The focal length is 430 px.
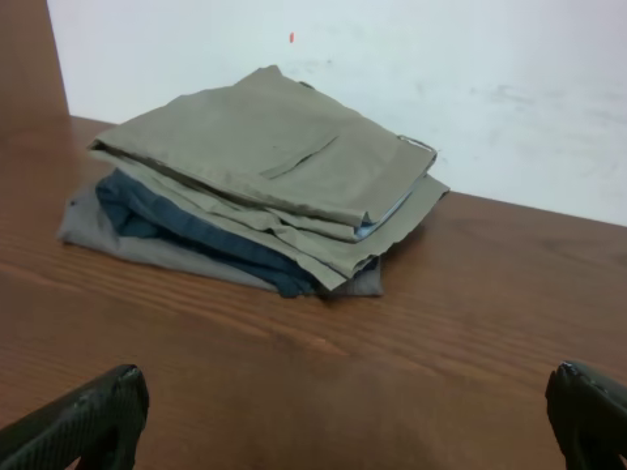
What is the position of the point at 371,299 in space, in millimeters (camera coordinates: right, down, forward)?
(53, 58, 380)

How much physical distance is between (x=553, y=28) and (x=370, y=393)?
453mm

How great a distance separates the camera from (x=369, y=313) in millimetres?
363

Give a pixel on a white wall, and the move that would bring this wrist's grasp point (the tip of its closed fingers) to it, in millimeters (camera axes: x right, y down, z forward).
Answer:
(516,78), offset (241, -225, 403)

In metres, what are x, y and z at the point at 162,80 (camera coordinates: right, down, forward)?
(-0.214, -0.221, 0.624)

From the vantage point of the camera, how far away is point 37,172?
52.7 centimetres

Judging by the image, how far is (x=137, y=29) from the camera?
1.953 feet

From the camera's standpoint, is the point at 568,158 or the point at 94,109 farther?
the point at 94,109

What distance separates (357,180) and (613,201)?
14.86 inches

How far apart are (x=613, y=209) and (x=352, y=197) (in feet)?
1.309

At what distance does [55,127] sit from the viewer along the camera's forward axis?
25.58 inches

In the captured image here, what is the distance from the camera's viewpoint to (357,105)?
0.565 meters

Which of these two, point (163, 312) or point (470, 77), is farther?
point (470, 77)

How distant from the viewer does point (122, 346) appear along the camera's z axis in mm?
313

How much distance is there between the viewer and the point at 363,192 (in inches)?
16.08

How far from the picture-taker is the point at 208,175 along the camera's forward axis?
37.8 cm

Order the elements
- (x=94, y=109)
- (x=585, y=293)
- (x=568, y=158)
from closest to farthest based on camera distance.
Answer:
(x=585, y=293)
(x=568, y=158)
(x=94, y=109)

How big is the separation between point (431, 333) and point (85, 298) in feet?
0.924
